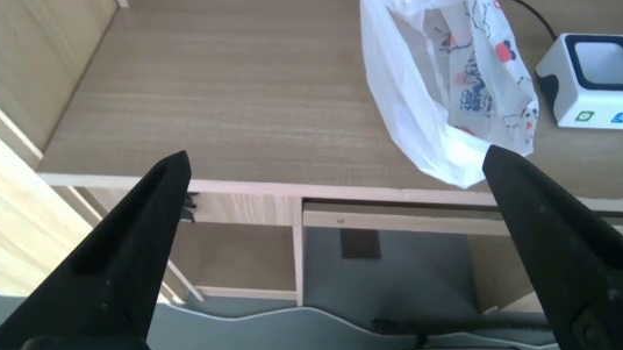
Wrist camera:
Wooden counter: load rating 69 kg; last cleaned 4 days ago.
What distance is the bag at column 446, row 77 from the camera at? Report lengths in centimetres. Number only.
53.8
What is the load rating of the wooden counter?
The wooden counter's load rating is 69 kg.
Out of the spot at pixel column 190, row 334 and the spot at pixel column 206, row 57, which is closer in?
spot at pixel column 206, row 57
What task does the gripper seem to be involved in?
Probably bagging items at a counter
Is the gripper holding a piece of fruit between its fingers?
No, it's empty.
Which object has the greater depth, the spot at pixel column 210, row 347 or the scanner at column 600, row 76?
spot at pixel column 210, row 347
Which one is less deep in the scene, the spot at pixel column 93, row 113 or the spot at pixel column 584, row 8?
spot at pixel column 93, row 113
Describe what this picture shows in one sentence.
A black two-fingered gripper is held over a wooden counter with an open white plastic bag and a small white-and-black device on it, with shelving and a grey floor below.
